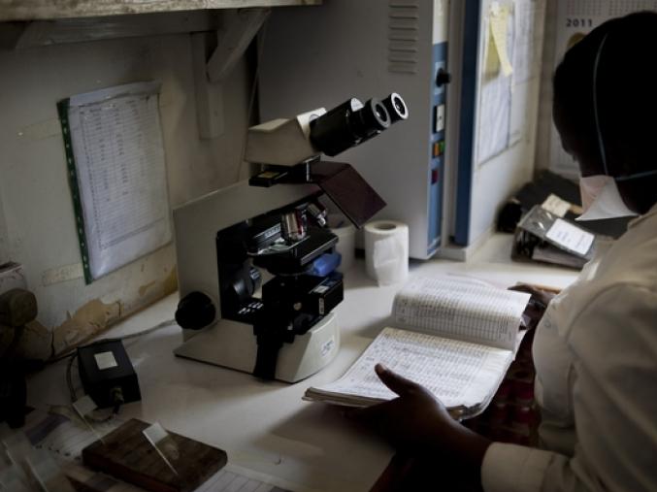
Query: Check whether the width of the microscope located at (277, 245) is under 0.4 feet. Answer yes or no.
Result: no
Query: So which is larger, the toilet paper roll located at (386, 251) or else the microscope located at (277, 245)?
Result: the microscope
